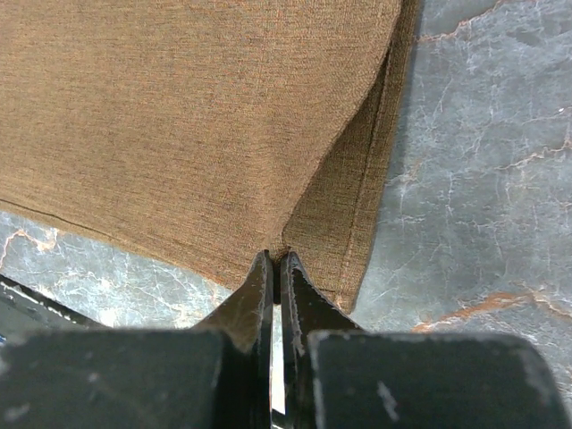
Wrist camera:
- Please tell me the depth of point 531,324 as seen from the camera. Report lengths in cm. Roughly is fine. Return JSON.
- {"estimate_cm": 16}
- Check whether point 365,232 lies at a greater depth than point 570,155. Return JSON.
- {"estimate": true}
- When you look at this picture and think about how far things are from the camera, which would you say is nearer, point 333,223 or point 518,217? Return JSON.
- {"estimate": "point 518,217"}
